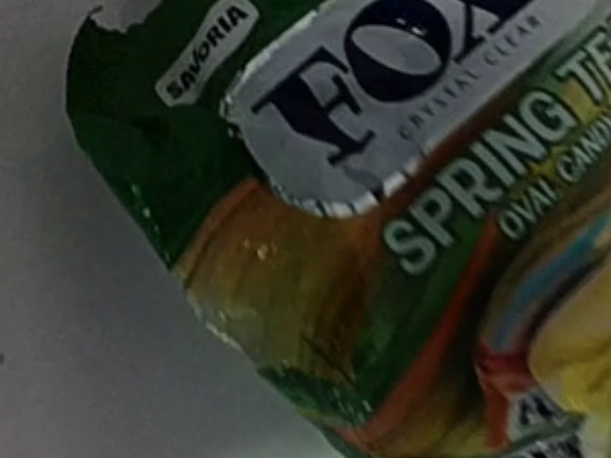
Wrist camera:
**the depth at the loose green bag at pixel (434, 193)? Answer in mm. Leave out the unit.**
120

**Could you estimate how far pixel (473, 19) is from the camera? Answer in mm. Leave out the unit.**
125

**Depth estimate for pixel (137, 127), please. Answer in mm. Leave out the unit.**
112

